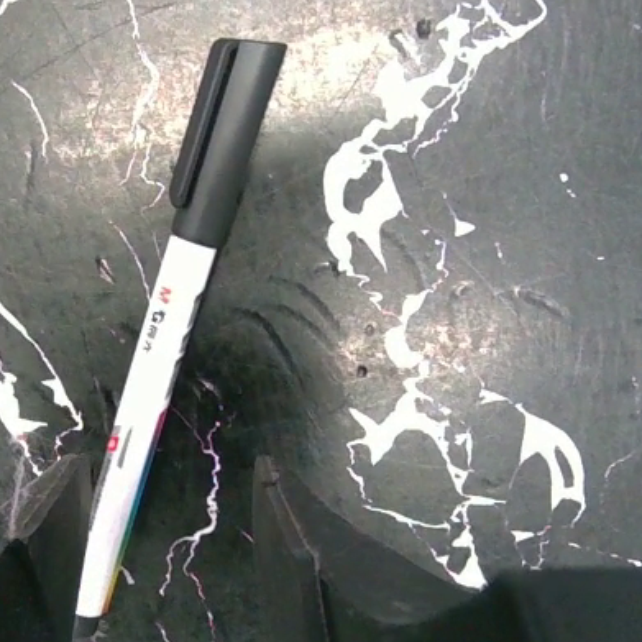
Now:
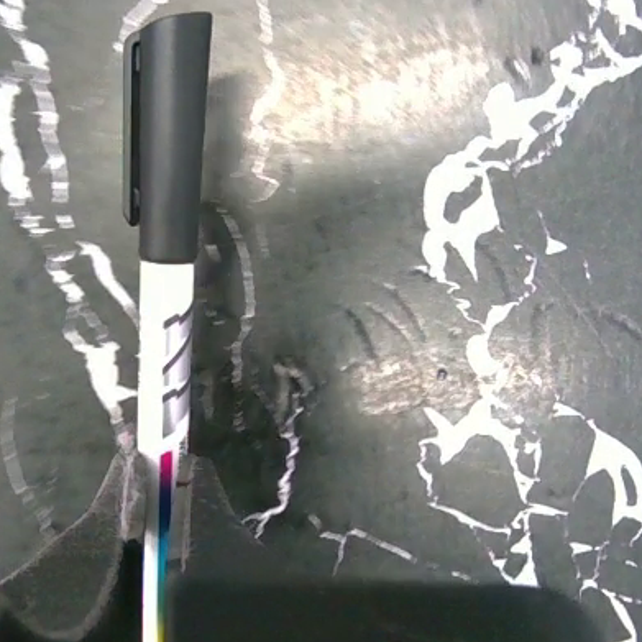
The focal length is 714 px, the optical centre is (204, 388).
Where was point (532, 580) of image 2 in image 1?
[478, 573]
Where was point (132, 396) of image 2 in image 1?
[38, 428]
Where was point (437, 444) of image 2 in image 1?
[366, 444]
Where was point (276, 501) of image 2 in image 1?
[206, 520]
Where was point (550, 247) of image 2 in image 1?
[459, 228]
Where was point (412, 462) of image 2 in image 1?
[342, 465]
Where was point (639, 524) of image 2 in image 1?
[578, 505]
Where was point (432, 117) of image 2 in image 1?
[320, 101]
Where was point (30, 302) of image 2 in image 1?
out of view
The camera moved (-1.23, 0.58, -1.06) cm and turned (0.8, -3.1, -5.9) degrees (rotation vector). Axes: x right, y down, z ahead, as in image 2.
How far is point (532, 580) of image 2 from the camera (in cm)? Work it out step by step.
Same point in image 1: (478, 573)
Lens distortion: small
Corrected for the turn = (478, 573) rotated by (-0.8, 3.1, 5.9) degrees = (503, 618)
Parallax in y = 618 - 580 = 38 px
Pixels from centre = 618 - 388 = 230 px
Depth = (focal length × move down - pixels from centre × move ahead) / parallax = (714 × 0.58 - 230 × (-1.06)) / 38 = (414.12 - (-243.8)) / 38 = 657.92 / 38 = 17.3 cm
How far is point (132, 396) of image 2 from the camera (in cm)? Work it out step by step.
Same point in image 1: (38, 428)
Lens distortion: small
Corrected for the turn = (38, 428) rotated by (-0.8, 3.1, 5.9) degrees = (74, 422)
Parallax in x = 74 - 132 = -58 px
Pixels from centre = 74 - 204 = -130 px
Depth = (focal length × move right - pixels from centre × move ahead) / parallax = (714 × (-1.23) - (-130) × (-1.06)) / (-58) = (-878.22 - 137.8) / (-58) = -1016.02 / (-58) = 17.5 cm
